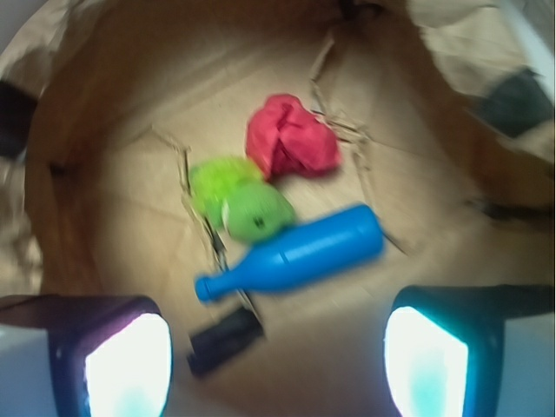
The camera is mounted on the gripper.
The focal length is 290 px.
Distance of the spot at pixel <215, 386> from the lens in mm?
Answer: 171 mm.
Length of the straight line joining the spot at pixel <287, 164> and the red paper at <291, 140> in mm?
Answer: 18 mm.
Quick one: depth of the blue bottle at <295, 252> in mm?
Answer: 154 mm.
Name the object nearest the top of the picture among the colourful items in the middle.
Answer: crumpled red object
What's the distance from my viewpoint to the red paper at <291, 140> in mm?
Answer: 151 mm.
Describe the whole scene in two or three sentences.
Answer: The camera looks down into what appears to be a brown paper bag with thin twisted handles lying across it. Inside are a crumpled red object, a green toy that looks like a turtle, a blue bottle and a small black object. Two gripper fingers with brightly glowing pads show at the bottom corners.
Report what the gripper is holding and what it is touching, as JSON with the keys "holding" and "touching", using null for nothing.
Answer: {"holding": null, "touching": null}
